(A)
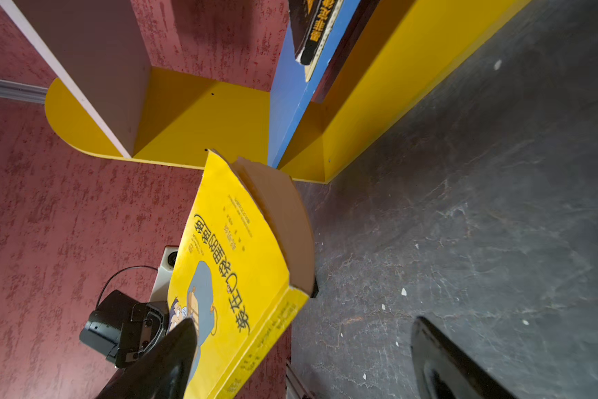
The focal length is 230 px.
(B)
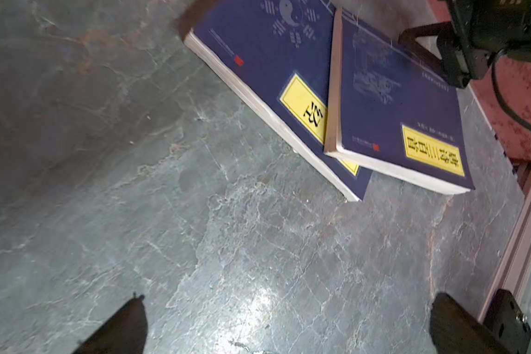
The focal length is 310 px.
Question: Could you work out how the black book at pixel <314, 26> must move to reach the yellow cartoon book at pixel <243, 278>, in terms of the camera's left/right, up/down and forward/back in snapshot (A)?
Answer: Left 2.0 inches, down 7.5 inches and back 1.9 inches

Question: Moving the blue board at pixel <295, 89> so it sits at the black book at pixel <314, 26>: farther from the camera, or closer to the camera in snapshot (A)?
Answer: Closer

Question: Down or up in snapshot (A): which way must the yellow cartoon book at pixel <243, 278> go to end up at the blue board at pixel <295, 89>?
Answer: Up

